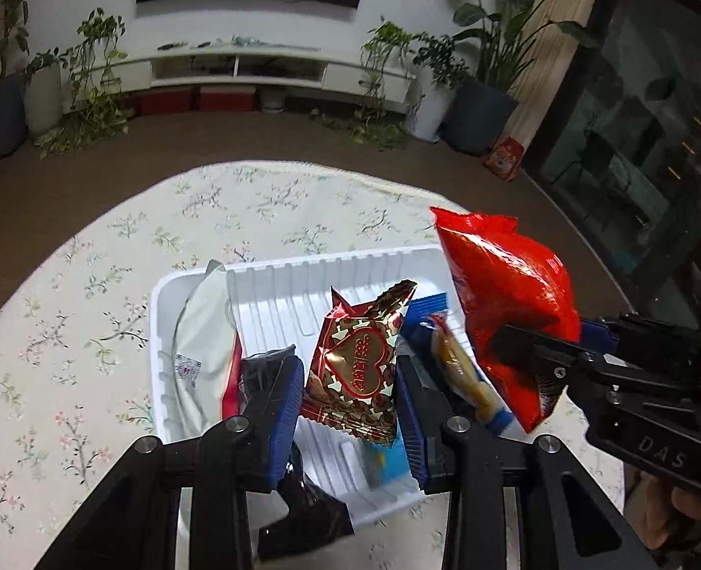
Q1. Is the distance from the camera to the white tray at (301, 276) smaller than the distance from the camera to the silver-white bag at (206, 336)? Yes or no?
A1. No

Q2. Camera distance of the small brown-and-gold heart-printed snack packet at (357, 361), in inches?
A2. 4.5 inches

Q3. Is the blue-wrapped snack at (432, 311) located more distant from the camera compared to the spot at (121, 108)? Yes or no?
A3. No

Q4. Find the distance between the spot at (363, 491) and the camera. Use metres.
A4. 0.171 metres

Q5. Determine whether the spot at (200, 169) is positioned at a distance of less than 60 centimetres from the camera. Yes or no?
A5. Yes

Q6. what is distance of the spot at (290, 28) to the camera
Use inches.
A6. 55.9 inches

